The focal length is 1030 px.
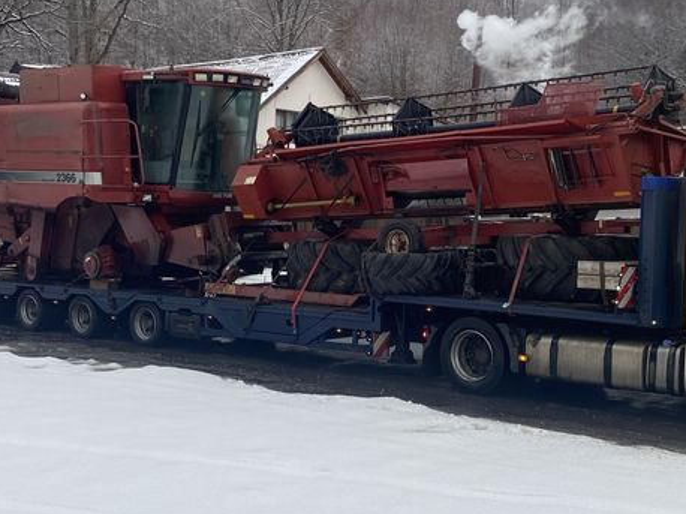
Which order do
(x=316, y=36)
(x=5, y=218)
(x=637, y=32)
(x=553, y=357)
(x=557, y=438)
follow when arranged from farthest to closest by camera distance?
1. (x=316, y=36)
2. (x=637, y=32)
3. (x=5, y=218)
4. (x=553, y=357)
5. (x=557, y=438)

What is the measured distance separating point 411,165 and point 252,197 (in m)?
2.40

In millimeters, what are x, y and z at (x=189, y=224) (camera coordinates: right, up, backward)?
(-2183, 466, -14971)

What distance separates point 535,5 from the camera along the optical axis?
34.4 m

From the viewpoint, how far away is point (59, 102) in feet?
48.2

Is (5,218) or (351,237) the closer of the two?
(351,237)

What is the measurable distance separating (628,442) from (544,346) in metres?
1.90

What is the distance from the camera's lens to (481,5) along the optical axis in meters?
37.1

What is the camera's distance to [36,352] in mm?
13187

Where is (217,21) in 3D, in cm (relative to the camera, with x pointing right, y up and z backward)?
(-606, 1148, -5142)

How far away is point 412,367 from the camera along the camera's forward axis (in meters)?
12.7

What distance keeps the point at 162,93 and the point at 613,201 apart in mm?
6885

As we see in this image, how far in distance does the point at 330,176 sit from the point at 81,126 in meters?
4.13

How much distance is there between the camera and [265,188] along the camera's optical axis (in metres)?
12.9

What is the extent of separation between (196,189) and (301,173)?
260 centimetres

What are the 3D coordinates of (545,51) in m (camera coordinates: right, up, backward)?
(5.57, 5.61, -28.17)

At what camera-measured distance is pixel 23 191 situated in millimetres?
15241

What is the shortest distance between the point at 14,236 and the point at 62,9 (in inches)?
1239

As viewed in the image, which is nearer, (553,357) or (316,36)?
(553,357)

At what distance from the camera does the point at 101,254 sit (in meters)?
14.8

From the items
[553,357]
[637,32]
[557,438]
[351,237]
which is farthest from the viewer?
[637,32]

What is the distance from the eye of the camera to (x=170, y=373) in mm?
11441

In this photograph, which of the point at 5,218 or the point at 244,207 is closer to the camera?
the point at 244,207
